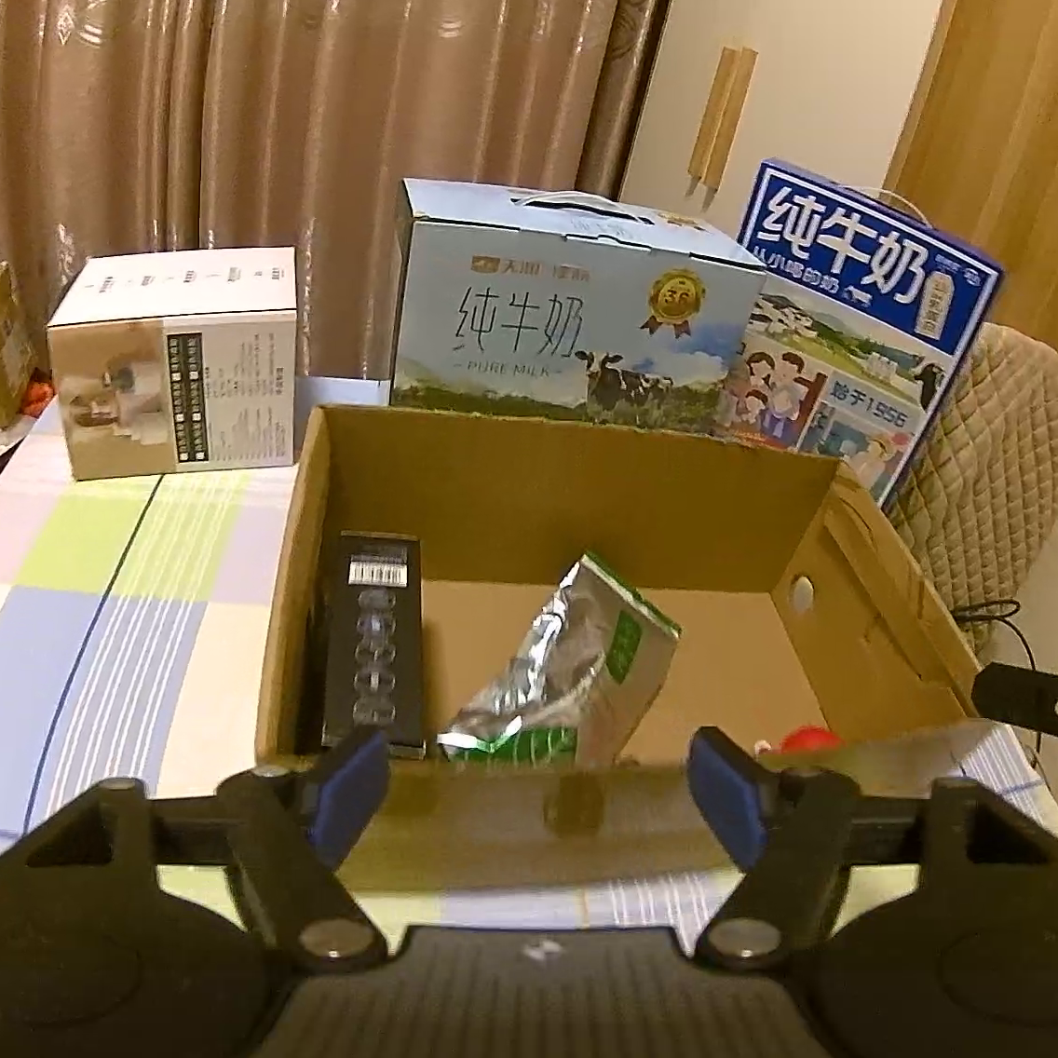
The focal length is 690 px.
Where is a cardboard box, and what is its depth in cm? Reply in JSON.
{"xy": [174, 351], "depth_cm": 40.3}
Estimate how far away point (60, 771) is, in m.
0.286
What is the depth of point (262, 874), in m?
0.068
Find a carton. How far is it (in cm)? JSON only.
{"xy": [810, 616], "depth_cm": 45.5}
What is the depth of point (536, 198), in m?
0.467
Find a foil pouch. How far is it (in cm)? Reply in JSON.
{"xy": [588, 671], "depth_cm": 36.9}
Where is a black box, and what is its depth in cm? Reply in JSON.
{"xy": [371, 582], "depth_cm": 32.9}
